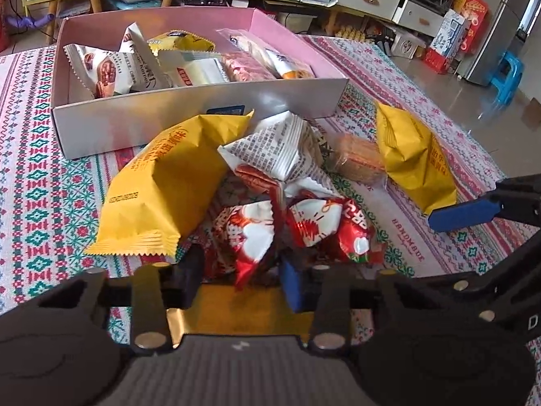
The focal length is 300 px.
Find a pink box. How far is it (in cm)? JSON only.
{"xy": [88, 125], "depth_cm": 18.2}
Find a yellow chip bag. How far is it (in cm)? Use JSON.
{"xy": [158, 199], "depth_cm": 13.0}
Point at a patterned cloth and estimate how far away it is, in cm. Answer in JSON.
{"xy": [11, 213], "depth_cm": 15.6}
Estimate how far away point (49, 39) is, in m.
0.91
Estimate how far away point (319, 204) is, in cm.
16.7
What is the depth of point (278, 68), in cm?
27.8
